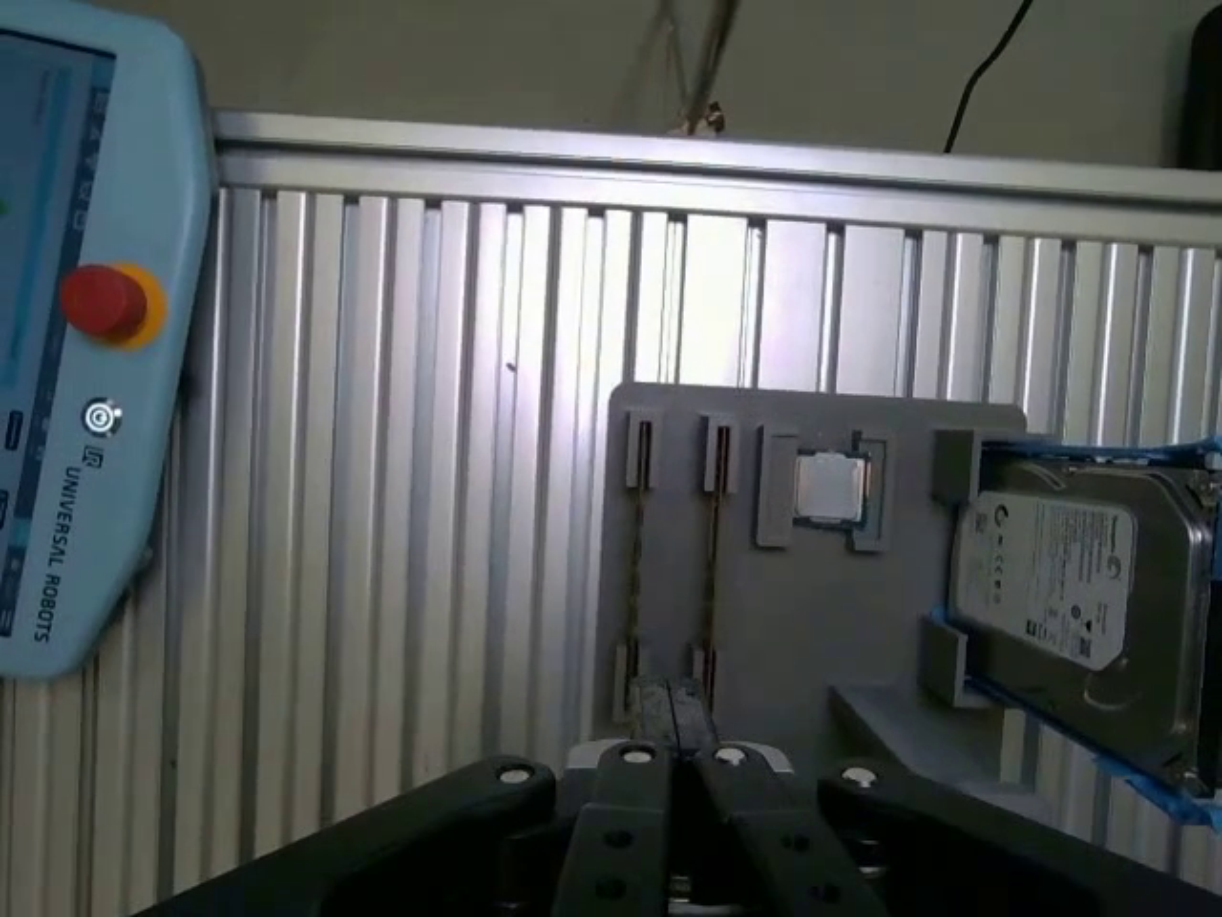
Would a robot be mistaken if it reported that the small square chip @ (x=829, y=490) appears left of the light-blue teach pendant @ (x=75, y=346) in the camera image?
yes
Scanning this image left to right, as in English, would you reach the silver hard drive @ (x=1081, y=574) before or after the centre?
after
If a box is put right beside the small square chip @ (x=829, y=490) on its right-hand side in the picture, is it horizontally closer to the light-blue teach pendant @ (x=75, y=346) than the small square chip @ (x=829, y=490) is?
no
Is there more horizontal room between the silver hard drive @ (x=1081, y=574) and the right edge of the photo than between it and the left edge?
no
